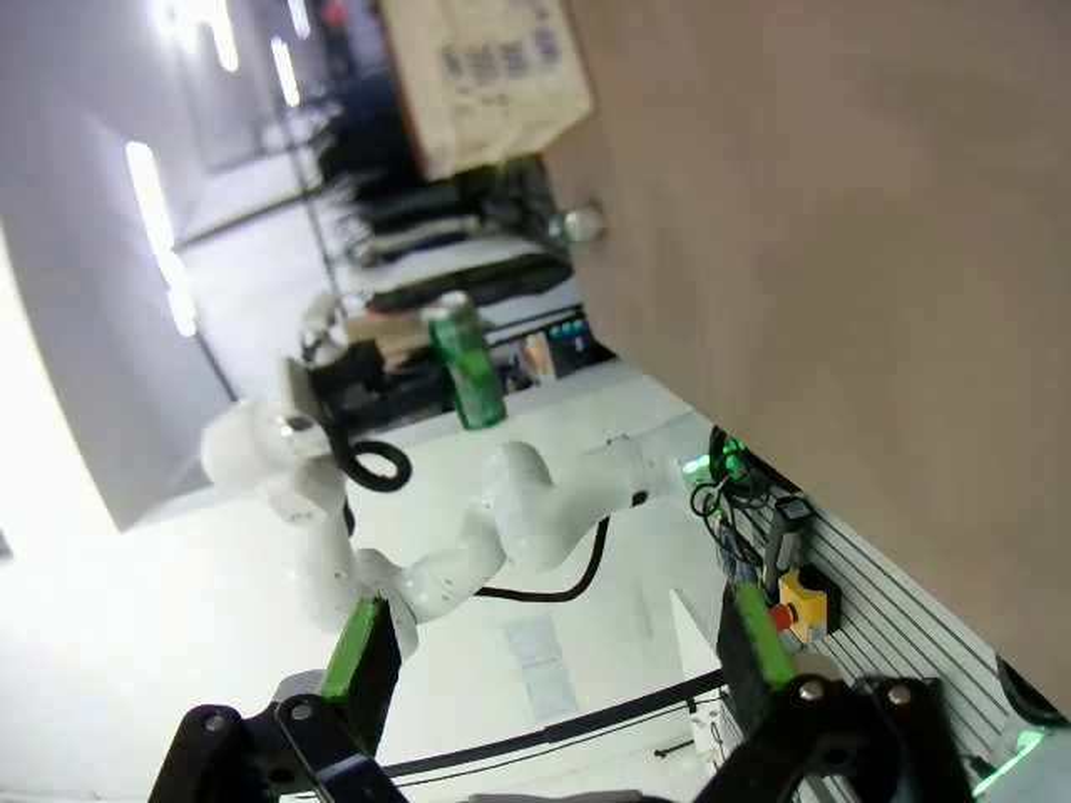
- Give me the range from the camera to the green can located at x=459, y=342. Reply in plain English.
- Along the camera's viewing axis, the green can located at x=459, y=342 is 58.2 cm out.
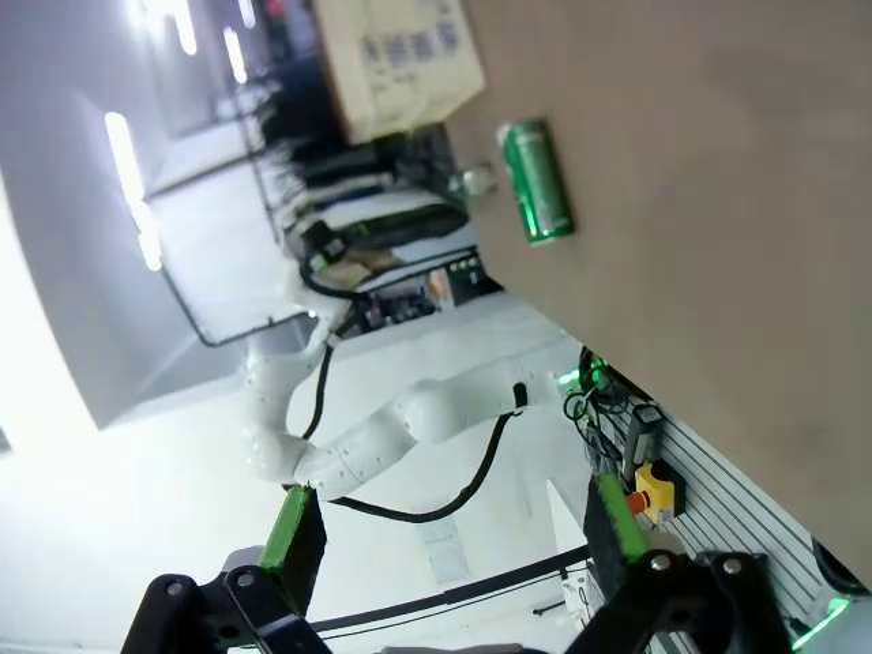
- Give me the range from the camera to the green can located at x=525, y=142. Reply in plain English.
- Along the camera's viewing axis, the green can located at x=525, y=142 is 49.9 cm out.
